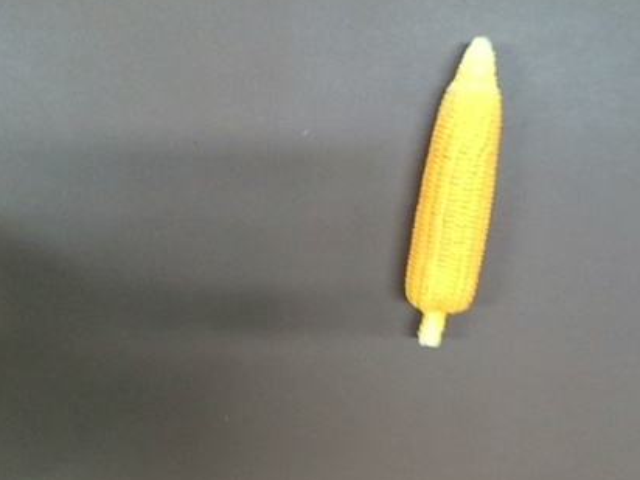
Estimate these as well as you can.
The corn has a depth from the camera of 0.39m.
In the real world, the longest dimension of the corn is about 0.21m.
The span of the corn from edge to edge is 0.05m.
